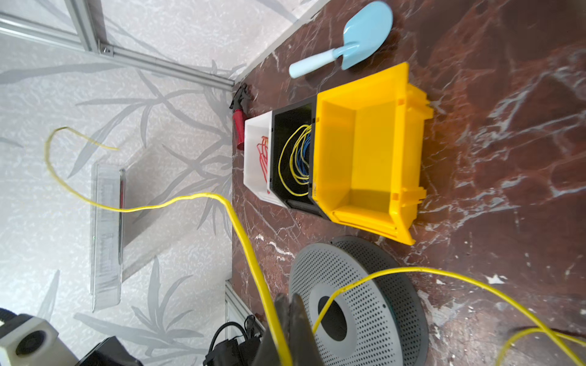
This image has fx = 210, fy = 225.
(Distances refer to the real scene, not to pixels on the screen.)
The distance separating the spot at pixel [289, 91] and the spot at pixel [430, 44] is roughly 0.29 m.
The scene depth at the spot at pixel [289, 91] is 0.48 m.
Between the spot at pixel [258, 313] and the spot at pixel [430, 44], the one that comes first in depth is the spot at pixel [430, 44].
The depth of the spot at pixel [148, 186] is 0.68 m.
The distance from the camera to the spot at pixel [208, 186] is 0.79 m.
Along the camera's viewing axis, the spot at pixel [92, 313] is 0.61 m out.
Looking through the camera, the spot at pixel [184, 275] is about 0.75 m away.
